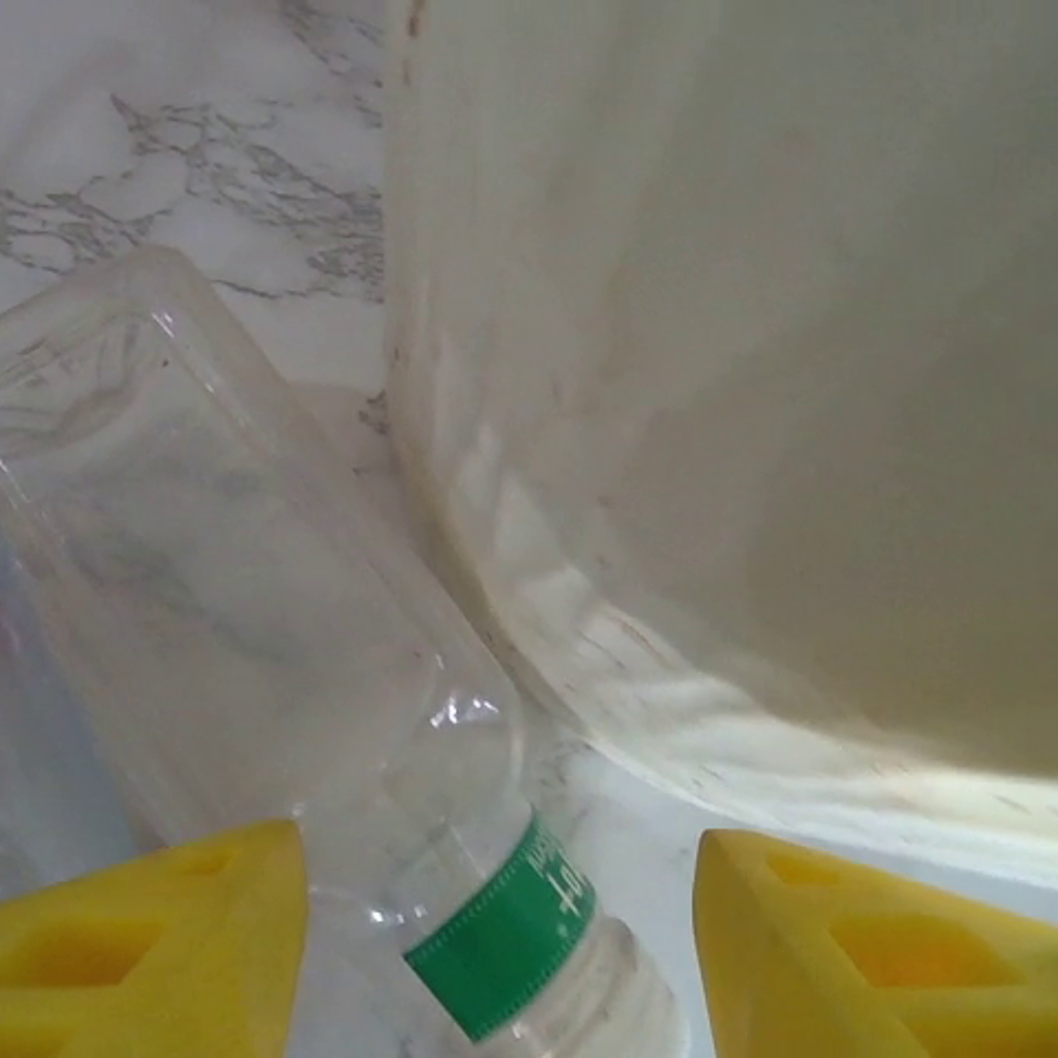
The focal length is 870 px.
The width across the green label works out to 0.018 m.
The actual length of the green label is close to 0.030 m.
The depth of the green label is 0.137 m.
